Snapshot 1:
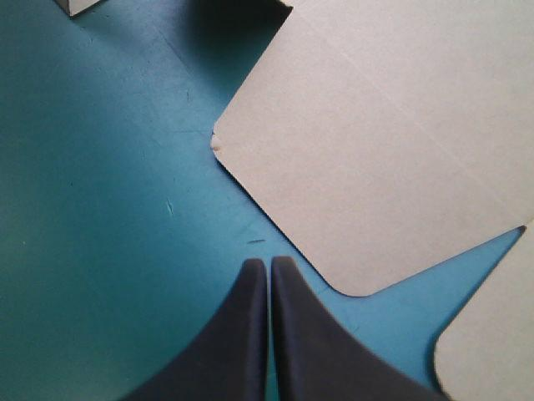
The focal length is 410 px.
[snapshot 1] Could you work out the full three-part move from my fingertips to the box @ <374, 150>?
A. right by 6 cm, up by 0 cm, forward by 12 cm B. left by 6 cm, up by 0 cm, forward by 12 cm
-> A.
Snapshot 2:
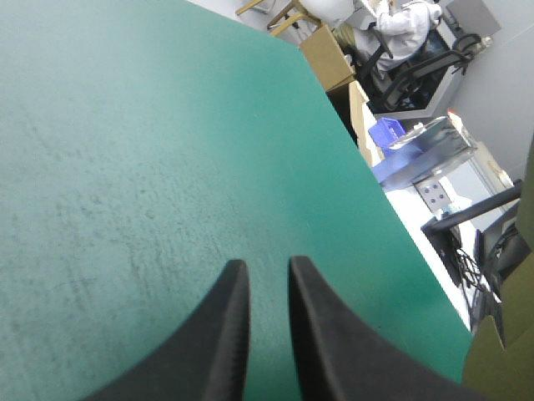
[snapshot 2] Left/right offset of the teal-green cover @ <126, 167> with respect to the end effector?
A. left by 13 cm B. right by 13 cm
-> A.
